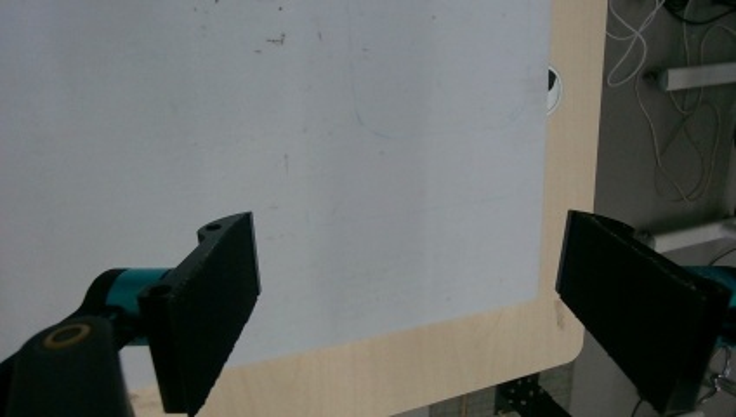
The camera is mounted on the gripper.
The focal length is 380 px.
Q1. Check: point 235,80 nearer than 20 centimeters to camera?
A1. Nope

Q2. How much farther away does point 150,400 sit than point 70,134, in cm?
A2. 6.1 centimeters

Q3. What distance is point 429,324 from the camera at, in cm?
A3. 39.6 centimeters

Q4. Work out how far point 188,47 is from the camera's viewpoint. Report lengths in cm.
A4. 27.9 centimeters

